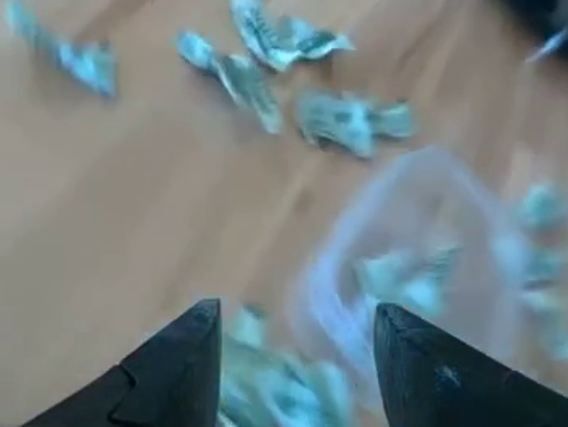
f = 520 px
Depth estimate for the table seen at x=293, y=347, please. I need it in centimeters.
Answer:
24.4
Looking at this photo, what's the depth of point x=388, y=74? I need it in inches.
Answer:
15.5
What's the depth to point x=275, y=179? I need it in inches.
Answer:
11.3
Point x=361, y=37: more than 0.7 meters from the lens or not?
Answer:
Nope
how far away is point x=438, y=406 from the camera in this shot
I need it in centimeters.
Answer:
7.9
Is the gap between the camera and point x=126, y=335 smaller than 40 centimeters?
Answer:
Yep
